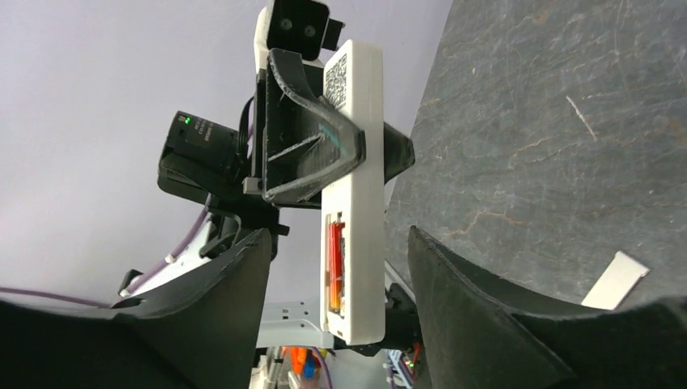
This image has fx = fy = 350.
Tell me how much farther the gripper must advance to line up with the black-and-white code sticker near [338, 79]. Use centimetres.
8.1
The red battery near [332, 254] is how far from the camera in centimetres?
17.7
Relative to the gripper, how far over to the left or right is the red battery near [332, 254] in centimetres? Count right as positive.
-0.3
